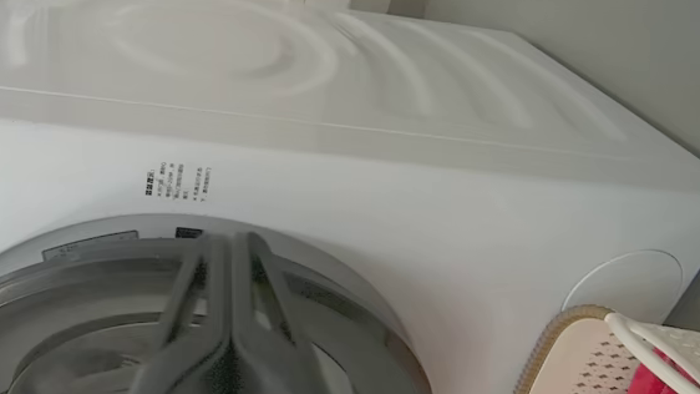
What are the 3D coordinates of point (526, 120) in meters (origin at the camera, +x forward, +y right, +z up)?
(0.566, 0.146, 0.067)

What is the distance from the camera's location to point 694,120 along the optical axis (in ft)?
2.003

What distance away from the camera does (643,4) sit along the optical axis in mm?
683

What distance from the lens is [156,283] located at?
40.4 cm

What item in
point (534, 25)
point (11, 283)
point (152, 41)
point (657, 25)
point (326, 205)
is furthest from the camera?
point (534, 25)

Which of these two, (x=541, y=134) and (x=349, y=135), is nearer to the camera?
(x=349, y=135)

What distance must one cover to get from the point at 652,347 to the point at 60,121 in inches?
16.89

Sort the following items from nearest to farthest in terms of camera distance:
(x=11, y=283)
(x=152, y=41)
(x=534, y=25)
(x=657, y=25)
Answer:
(x=11, y=283) < (x=152, y=41) < (x=657, y=25) < (x=534, y=25)

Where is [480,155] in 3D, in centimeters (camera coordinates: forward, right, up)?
(48.6, 9.3, 3.2)

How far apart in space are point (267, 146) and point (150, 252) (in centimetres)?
10.9

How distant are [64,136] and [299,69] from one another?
24.2 cm

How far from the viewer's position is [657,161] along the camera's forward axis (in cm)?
55.2

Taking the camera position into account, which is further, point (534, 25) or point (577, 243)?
point (534, 25)

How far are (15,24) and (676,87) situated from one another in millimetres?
620

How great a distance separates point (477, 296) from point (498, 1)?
544 mm

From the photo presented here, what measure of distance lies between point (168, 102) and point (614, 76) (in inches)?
19.18

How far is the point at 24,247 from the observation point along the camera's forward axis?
41.4cm

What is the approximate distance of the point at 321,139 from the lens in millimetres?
451

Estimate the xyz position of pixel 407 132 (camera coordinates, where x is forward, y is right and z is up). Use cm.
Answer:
(49.0, 4.2, 5.0)

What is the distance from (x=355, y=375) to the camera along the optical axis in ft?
1.623

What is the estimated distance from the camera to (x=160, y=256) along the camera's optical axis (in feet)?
1.283

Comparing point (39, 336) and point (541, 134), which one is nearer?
point (39, 336)

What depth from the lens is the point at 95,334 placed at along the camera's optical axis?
45.5cm
